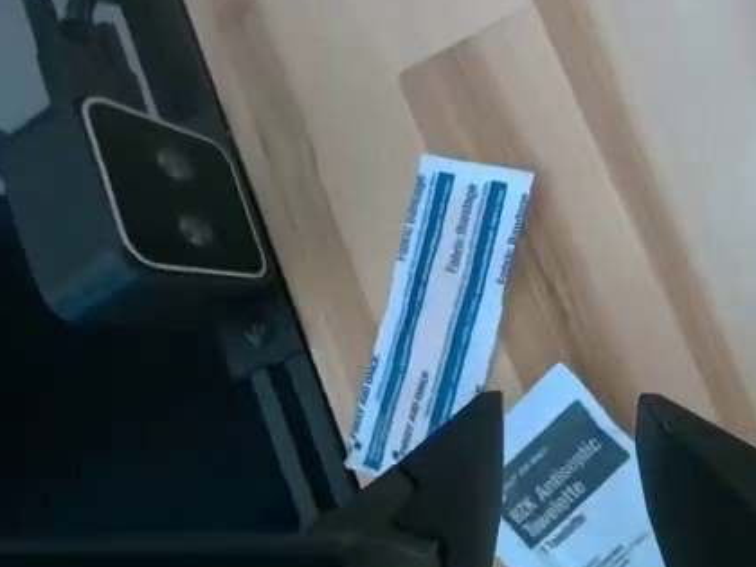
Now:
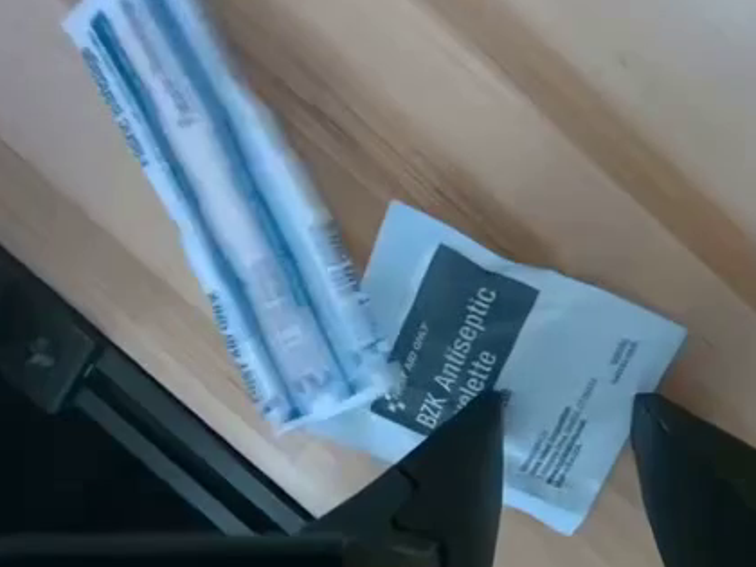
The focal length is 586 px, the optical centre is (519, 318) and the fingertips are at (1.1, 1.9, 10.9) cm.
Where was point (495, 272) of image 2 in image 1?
[606, 432]
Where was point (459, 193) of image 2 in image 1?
[611, 369]
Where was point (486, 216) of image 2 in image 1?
[619, 394]
